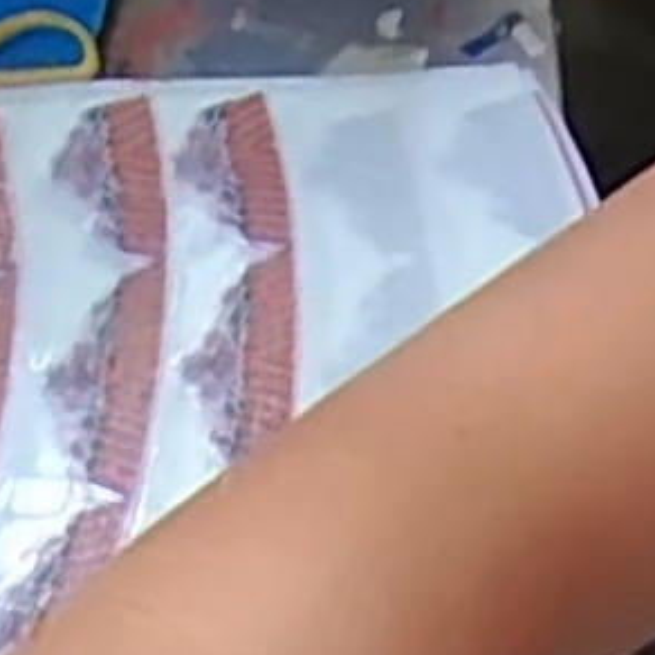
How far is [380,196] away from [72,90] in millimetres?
114

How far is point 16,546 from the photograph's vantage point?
47.5 cm

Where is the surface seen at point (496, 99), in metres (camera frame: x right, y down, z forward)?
(0.056, -0.076, 0.537)

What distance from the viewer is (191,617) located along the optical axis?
207 mm

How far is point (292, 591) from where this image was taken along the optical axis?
20.8cm

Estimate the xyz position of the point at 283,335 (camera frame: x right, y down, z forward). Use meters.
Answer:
(-0.013, 0.002, 0.497)

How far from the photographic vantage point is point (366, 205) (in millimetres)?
517

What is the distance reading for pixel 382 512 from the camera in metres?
0.220

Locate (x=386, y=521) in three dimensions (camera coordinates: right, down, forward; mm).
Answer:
(8, 26, 219)

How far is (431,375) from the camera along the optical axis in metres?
0.252

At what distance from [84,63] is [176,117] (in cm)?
3.7

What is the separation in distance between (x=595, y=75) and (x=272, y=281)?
55.7cm

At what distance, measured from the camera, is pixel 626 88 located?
1004 mm

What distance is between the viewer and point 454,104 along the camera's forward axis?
0.540 meters

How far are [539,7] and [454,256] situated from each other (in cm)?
11.1

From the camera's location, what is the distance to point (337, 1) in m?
0.575

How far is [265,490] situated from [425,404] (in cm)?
3.0

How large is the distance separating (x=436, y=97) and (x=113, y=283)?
123 mm
